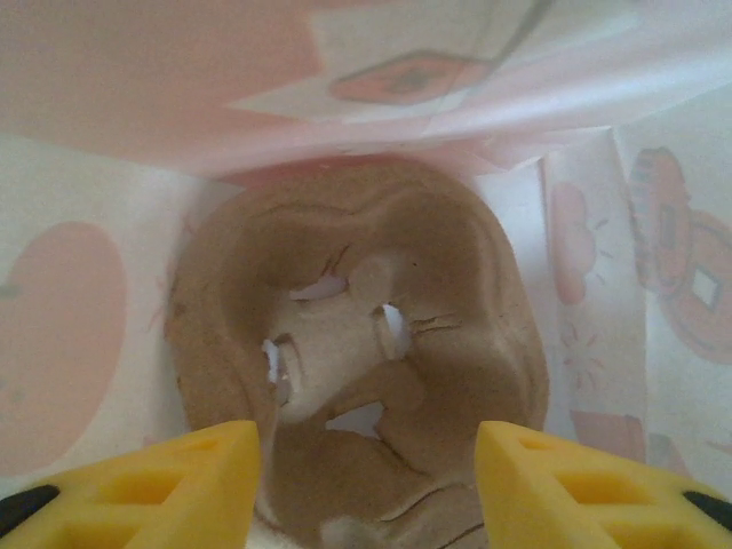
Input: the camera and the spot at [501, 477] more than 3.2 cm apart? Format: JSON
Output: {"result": true}
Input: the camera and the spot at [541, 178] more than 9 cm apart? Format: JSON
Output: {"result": true}
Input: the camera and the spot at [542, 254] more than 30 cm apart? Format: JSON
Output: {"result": false}
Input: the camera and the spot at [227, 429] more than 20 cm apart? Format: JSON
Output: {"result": false}
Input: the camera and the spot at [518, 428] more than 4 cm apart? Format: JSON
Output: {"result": true}
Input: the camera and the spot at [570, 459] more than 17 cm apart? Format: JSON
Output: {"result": false}
